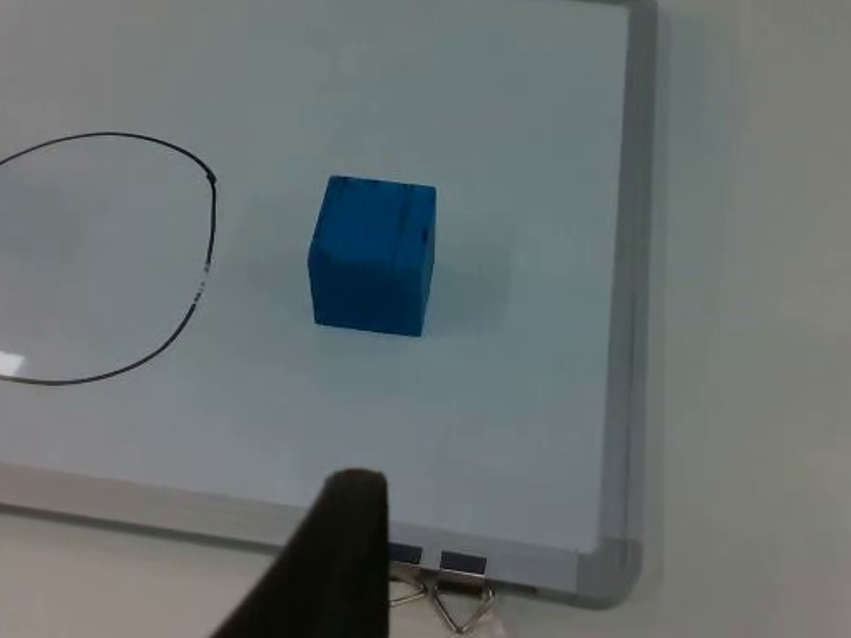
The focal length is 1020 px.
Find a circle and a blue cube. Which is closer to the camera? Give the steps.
Circle: pixel (67, 258), depth ≈ 49.9 cm
Blue cube: pixel (375, 254), depth ≈ 43.4 cm
Depths: 43.4 < 49.9
Closer to the camera: blue cube
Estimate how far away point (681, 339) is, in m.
0.475
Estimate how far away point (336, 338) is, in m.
0.469
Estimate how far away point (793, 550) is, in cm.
40.9
